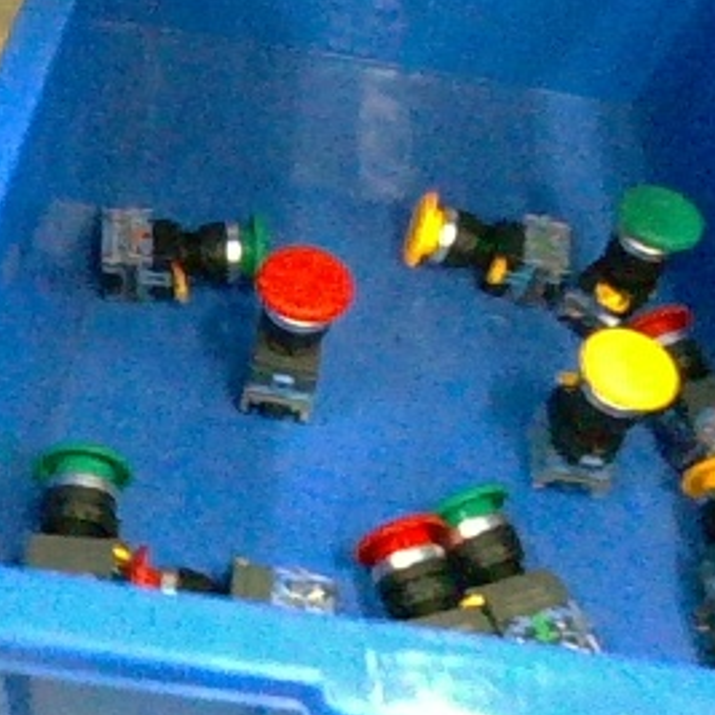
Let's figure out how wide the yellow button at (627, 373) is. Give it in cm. About 4.0 centimeters.
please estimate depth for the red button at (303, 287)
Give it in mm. The red button at (303, 287) sits about 425 millimeters away.
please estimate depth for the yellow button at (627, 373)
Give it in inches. It's about 16.3 inches away.
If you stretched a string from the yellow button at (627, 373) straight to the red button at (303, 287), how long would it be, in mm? About 130 millimeters apart.
